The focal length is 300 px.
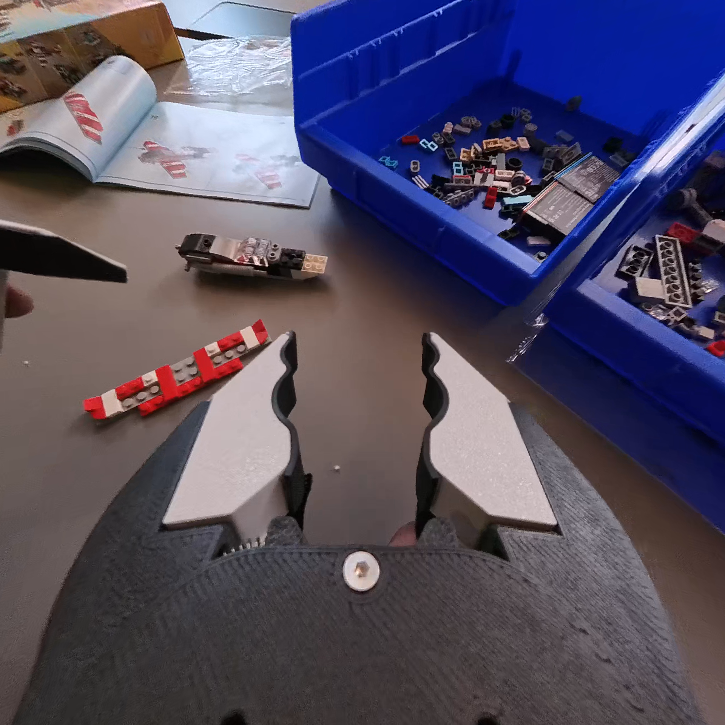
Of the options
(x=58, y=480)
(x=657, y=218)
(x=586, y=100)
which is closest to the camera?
(x=58, y=480)

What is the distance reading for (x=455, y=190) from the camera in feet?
0.862

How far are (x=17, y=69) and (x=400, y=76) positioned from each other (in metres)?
0.380

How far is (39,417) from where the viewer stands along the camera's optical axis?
7.28 inches

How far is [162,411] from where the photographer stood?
18.7 cm

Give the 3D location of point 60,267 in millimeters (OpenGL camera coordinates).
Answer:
(-115, 36, -115)

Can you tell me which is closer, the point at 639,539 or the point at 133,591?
the point at 133,591

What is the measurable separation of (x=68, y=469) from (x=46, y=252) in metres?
0.129

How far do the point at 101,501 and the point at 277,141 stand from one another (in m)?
0.326

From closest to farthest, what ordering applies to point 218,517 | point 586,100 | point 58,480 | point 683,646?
point 218,517, point 683,646, point 58,480, point 586,100

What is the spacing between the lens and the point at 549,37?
0.299 m

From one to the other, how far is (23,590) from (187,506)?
17.6cm

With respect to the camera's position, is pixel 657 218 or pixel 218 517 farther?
pixel 657 218

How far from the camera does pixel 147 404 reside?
7.22 inches

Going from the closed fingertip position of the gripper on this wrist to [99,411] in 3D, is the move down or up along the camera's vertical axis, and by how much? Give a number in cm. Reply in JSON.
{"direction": "down", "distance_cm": 4.4}

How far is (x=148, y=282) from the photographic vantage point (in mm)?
228

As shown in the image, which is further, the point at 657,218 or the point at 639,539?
the point at 657,218

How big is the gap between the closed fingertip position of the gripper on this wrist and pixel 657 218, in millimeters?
278

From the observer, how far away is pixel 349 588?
4.9cm

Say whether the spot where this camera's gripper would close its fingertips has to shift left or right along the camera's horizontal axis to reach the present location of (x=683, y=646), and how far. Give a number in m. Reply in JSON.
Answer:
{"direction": "right", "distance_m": 0.149}

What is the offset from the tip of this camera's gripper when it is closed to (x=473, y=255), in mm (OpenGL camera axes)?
(68, 50, -30)

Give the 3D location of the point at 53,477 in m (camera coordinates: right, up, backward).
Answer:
(-0.174, -0.065, -0.171)

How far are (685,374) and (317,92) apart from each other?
0.919 feet

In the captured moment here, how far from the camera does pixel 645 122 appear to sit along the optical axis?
28.9 centimetres

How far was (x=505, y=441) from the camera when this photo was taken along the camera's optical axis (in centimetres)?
8.0

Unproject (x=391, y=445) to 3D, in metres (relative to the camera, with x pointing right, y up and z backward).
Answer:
(0.017, -0.049, -0.178)

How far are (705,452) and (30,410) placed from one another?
0.401 m
